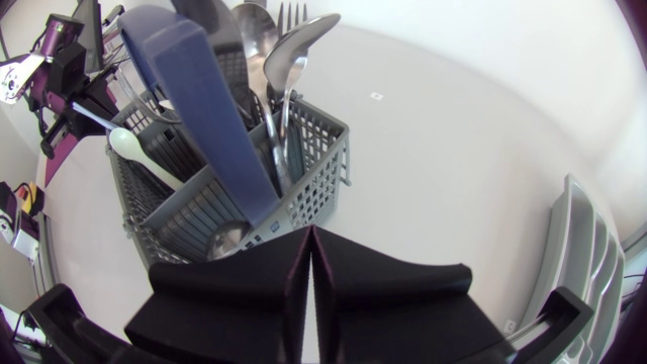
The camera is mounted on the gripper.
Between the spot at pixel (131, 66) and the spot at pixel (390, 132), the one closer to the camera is the spot at pixel (390, 132).
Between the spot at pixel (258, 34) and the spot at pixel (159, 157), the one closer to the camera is the spot at pixel (258, 34).
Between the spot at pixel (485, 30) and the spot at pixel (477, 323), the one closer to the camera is the spot at pixel (477, 323).
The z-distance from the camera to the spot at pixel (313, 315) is 17.6 centimeters.
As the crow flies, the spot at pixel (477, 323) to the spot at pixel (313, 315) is 18.0 centimeters.
